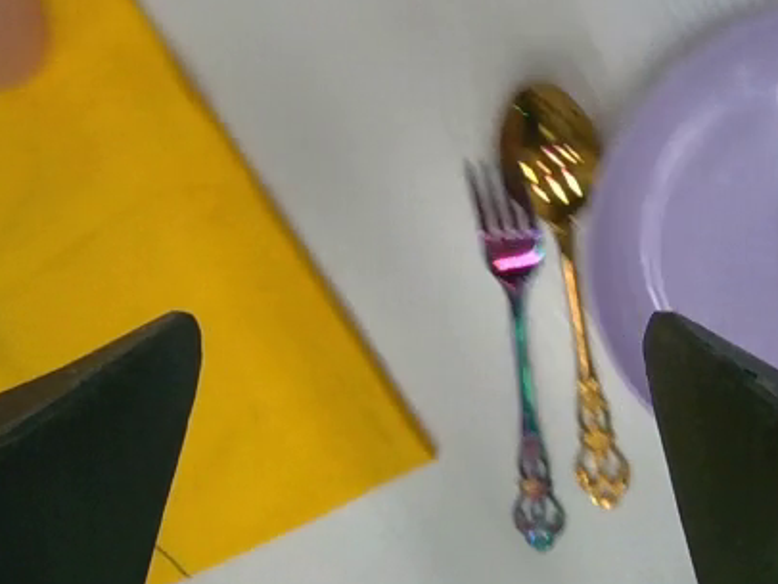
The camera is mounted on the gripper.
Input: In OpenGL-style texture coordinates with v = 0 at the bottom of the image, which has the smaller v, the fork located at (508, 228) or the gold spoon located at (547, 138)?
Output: The fork
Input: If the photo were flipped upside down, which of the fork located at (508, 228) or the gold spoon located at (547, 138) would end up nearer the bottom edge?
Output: The gold spoon
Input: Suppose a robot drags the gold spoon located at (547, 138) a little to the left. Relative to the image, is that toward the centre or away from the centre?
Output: Toward the centre
